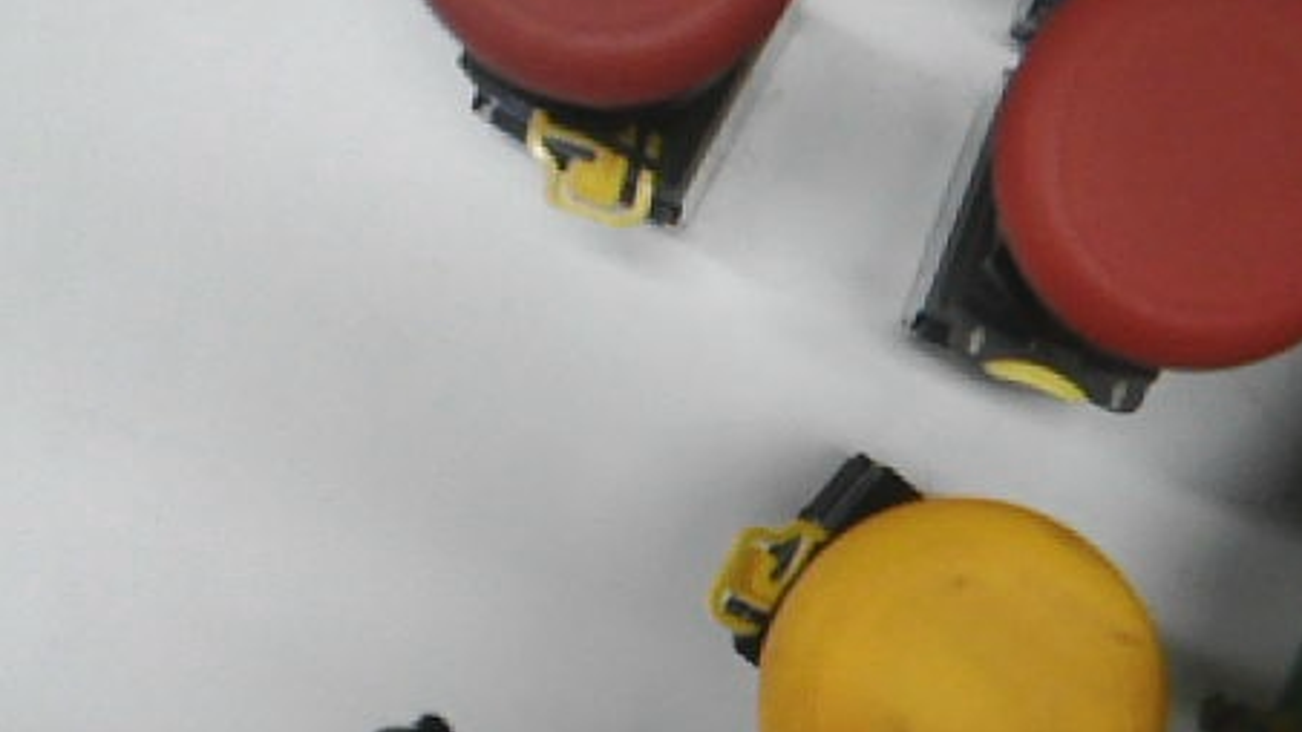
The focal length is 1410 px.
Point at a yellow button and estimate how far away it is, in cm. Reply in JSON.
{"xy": [960, 667], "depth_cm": 12.9}
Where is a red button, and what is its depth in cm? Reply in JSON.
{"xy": [1199, 177], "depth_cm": 13.0}
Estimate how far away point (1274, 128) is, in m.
0.130
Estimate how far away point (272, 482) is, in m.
0.198
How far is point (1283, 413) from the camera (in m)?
0.209
